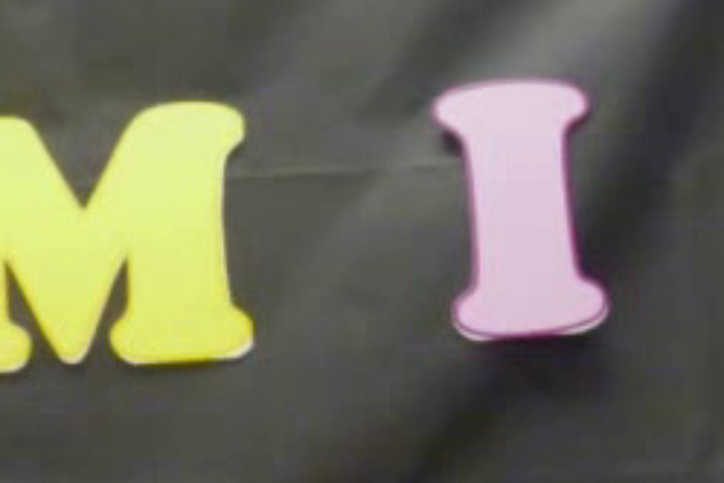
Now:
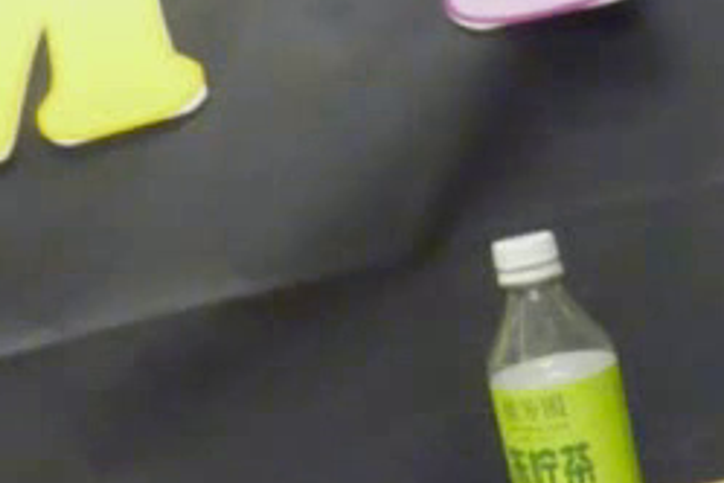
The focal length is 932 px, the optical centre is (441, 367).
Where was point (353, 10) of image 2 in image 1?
[381, 300]
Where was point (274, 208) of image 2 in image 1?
[291, 443]
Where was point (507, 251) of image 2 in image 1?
out of view
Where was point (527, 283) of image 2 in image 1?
out of view
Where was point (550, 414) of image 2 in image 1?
out of view
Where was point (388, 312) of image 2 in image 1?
out of view
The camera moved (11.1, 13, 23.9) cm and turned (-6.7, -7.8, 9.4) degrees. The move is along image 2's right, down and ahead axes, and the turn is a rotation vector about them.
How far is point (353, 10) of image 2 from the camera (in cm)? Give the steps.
Same point in image 1: (381, 300)
Lens distortion: too large to triangulate
Estimated depth ≈ 67.7 cm
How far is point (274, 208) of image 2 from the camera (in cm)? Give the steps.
Same point in image 1: (291, 443)
Lens distortion: too large to triangulate
Estimated depth ≈ 70.3 cm
